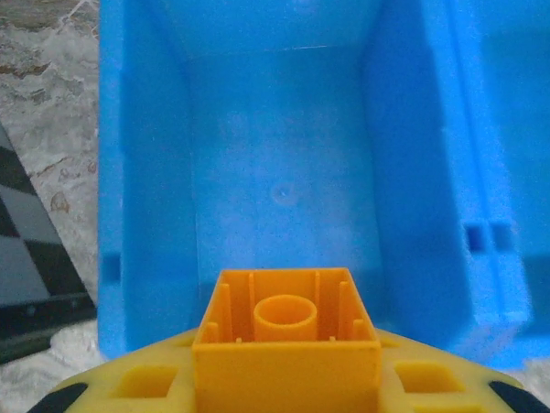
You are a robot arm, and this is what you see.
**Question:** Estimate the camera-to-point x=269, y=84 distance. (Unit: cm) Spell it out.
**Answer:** Twenty-seven centimetres

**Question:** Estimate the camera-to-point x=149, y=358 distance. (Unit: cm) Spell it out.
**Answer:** Seven centimetres

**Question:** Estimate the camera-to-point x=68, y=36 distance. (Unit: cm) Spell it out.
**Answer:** Twenty-eight centimetres

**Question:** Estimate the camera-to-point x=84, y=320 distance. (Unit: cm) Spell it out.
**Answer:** Twenty-three centimetres

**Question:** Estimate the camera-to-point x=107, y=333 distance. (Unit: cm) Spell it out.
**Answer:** Thirteen centimetres

